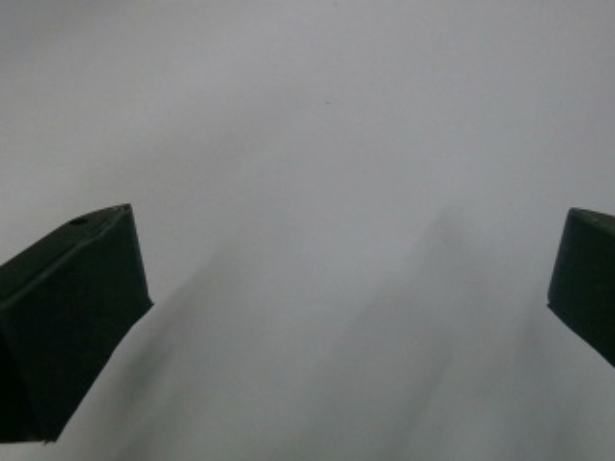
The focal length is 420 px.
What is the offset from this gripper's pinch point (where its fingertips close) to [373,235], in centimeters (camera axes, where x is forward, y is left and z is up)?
(1.5, -0.7, 0.1)

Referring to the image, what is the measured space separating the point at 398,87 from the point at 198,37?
7.8 centimetres

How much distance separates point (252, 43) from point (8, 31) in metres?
0.088

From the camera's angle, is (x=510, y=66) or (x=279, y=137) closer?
(x=279, y=137)

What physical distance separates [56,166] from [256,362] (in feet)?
0.283

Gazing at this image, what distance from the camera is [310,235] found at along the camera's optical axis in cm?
12.5

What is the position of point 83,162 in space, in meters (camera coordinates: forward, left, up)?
(0.131, 0.069, 0.021)

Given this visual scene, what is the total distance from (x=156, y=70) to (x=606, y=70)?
180 mm

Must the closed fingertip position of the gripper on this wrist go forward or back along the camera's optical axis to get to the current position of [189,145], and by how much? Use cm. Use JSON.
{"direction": "forward", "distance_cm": 2.5}

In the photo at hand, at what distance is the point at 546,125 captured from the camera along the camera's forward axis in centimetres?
15.3

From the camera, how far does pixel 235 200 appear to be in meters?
0.129

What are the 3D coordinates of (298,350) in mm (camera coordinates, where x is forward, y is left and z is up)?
(110, 2, -32)

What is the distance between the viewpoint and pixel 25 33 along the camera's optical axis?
153 millimetres

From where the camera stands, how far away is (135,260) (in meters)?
0.084

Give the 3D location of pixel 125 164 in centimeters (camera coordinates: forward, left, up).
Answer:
(13.2, 5.7, 2.1)

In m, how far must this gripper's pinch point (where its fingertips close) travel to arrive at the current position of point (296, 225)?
0.022

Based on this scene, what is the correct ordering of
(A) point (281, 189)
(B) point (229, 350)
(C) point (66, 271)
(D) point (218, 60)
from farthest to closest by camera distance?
1. (D) point (218, 60)
2. (A) point (281, 189)
3. (B) point (229, 350)
4. (C) point (66, 271)

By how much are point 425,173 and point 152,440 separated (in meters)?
0.110

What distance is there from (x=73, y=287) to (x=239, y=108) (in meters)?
0.094

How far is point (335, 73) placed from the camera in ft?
0.511

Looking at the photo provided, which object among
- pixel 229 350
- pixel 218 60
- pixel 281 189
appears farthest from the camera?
pixel 218 60

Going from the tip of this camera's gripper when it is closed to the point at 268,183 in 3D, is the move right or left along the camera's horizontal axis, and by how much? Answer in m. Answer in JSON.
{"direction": "left", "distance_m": 0.025}

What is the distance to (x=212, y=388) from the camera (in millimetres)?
104

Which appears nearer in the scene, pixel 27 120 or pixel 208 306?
pixel 208 306

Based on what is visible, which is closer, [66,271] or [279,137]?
[66,271]

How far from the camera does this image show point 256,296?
4.55 inches

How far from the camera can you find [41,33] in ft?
0.505
